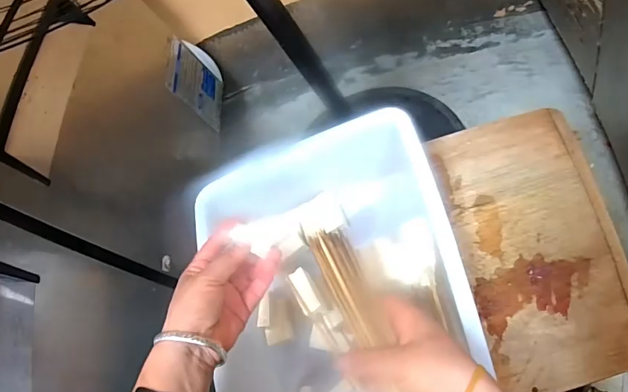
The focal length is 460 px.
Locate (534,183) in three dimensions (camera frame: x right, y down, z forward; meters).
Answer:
(0.260, -0.022, 0.503)

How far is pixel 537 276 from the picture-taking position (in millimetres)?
456

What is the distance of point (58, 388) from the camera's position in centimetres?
45.3

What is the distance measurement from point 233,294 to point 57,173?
0.32m

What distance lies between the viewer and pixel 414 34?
44.18 inches

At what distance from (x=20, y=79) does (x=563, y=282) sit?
0.70m

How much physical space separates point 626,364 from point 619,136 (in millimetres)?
456

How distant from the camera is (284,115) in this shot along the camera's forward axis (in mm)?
1209

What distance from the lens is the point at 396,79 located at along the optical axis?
1132mm

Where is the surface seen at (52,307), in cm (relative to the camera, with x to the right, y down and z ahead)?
(-32.4, 12.1, 48.5)

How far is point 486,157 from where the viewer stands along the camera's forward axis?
545 mm

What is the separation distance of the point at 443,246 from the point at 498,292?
11.1 centimetres

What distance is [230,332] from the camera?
38.3cm

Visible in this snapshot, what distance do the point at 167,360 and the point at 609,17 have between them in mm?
742

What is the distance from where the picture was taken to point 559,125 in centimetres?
52.0

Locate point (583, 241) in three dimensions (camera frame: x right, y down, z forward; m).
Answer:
(0.299, 0.042, 0.449)

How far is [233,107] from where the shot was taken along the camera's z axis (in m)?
1.27
